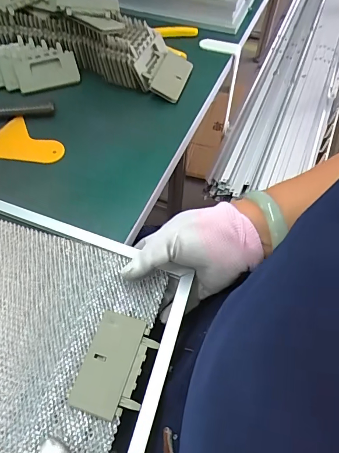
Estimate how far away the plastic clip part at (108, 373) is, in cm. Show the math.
Endpoints: (140, 319), (98, 418)
Real size ≈ 9.2 cm
Size in pixels = √((140 − 98)² + (418 − 319)²) = 108 px
Focal length ≈ 350 px
Depth = focal length × real size / size in pixels = 350 × 9.2 / 108 = 29.8 cm
